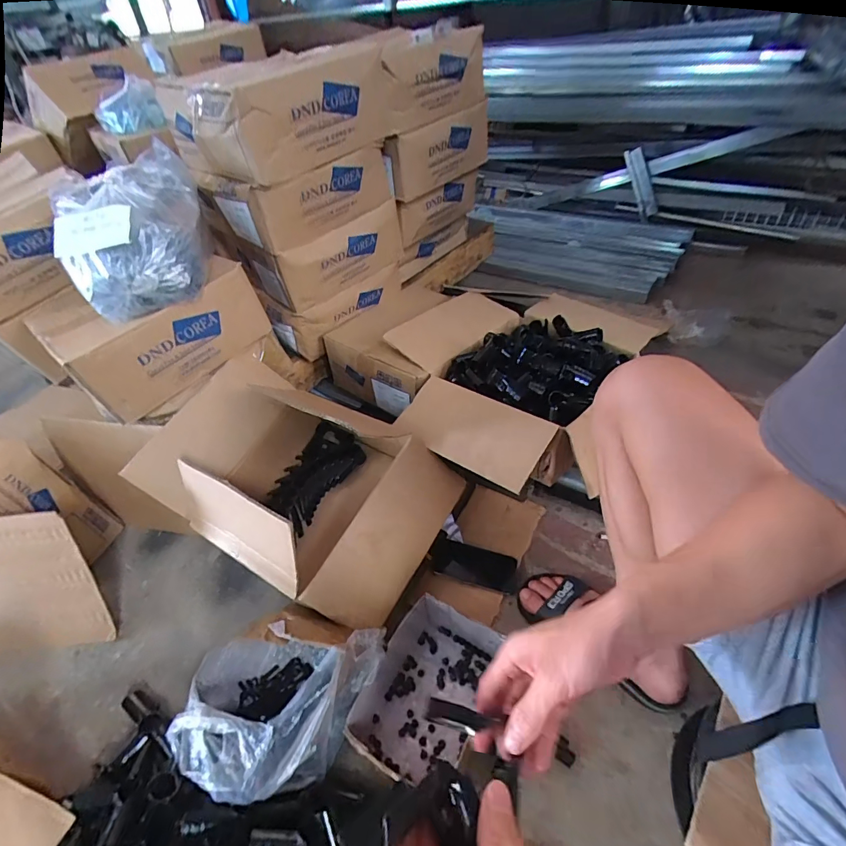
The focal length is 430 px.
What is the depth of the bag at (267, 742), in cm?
58.0
